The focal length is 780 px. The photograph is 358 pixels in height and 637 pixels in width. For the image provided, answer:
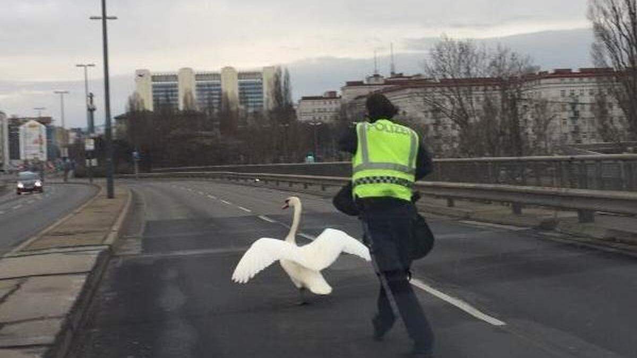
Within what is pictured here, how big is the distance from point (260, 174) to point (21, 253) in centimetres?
3459

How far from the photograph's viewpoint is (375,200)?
19.0 ft

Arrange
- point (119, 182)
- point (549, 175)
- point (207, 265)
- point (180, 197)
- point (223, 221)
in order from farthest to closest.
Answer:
point (119, 182) → point (180, 197) → point (223, 221) → point (549, 175) → point (207, 265)

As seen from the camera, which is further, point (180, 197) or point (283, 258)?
point (180, 197)

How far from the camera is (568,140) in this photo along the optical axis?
78.9 m

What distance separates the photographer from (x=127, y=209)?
24500 millimetres

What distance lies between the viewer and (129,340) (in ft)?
22.6

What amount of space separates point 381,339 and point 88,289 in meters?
4.22

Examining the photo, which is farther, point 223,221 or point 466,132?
point 466,132

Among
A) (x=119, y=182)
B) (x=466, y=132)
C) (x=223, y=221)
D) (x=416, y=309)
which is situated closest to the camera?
(x=416, y=309)

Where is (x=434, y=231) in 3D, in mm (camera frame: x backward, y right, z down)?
(-15047, 2234, 1012)

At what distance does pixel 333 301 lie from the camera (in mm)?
8344

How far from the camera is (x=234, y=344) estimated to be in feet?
21.5

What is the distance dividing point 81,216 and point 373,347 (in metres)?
16.9

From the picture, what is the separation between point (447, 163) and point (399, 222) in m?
14.0

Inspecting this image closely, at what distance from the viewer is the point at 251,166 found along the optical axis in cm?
5244

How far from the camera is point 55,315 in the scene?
7.25 meters

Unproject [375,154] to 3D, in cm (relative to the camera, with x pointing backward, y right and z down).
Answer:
(-582, 42, -19)

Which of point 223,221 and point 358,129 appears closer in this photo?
point 358,129

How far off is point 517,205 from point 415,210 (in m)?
10.8

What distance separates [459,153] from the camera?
142 ft

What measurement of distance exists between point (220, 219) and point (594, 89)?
6736 cm

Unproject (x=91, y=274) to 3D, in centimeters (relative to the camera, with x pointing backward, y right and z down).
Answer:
(-1007, -293, 123)
